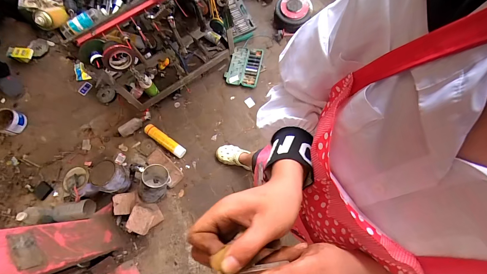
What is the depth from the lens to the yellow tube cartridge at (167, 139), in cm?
149.2
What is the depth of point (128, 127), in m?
1.488
